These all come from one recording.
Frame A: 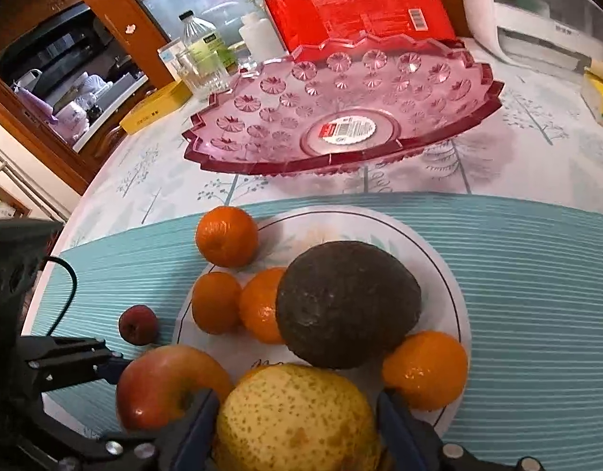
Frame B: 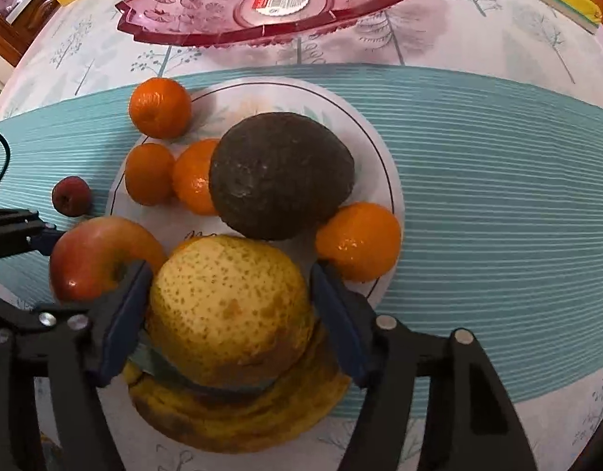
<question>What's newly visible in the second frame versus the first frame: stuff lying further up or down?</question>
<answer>Down</answer>
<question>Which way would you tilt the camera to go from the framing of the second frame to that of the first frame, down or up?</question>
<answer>Up</answer>
